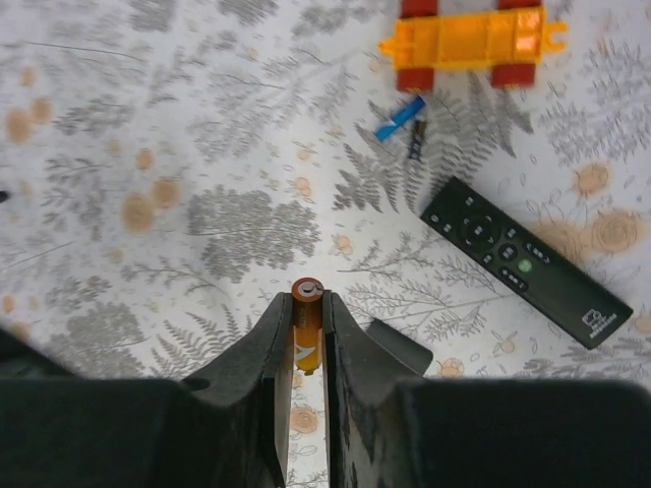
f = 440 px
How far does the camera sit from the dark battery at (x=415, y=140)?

33.1cm

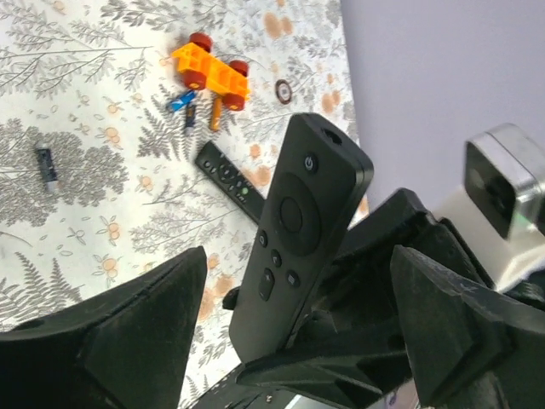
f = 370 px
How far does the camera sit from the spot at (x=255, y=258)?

17.3cm

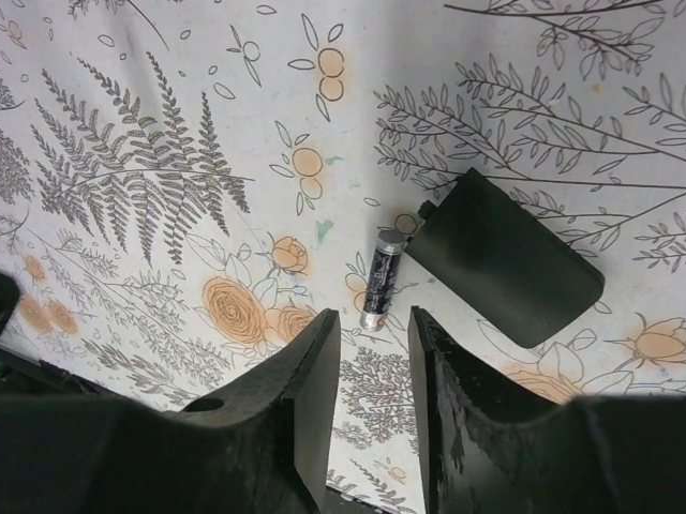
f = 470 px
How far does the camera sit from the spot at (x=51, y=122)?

23.8cm

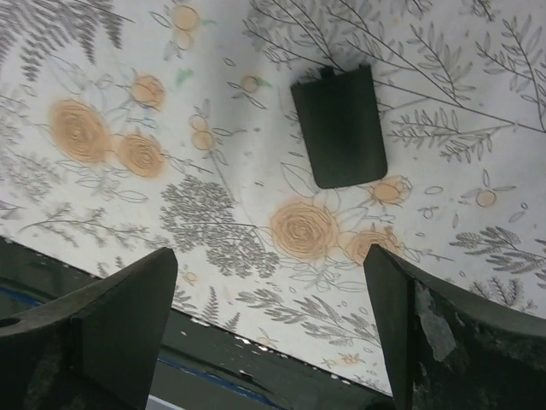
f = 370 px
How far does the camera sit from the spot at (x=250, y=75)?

18.3cm

